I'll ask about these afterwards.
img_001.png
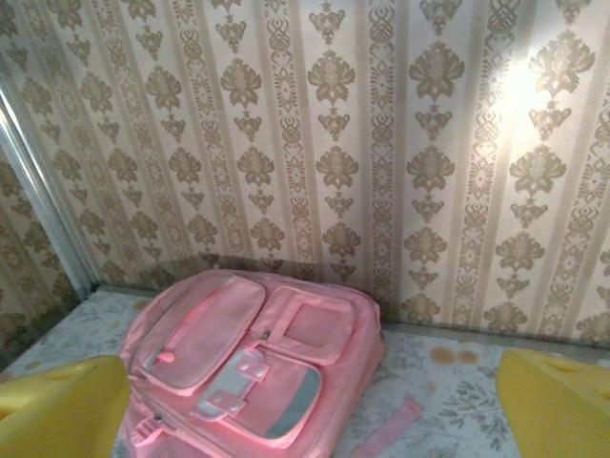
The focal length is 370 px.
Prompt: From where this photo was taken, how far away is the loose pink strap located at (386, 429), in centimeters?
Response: 51.5 cm or so.

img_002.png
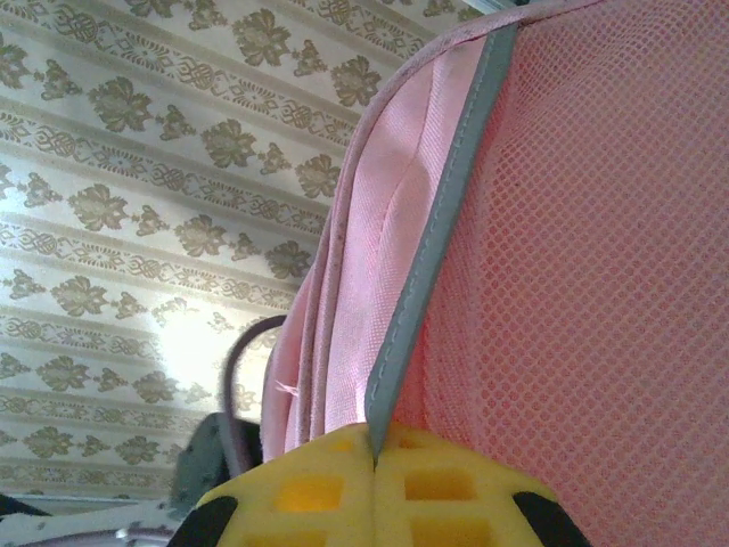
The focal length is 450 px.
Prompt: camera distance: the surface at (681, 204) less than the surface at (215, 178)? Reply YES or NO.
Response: YES.

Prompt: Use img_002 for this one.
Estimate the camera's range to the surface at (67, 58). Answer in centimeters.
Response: Around 51.9 cm.

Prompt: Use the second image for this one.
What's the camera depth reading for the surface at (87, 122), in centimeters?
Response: 55.2 cm from the camera.

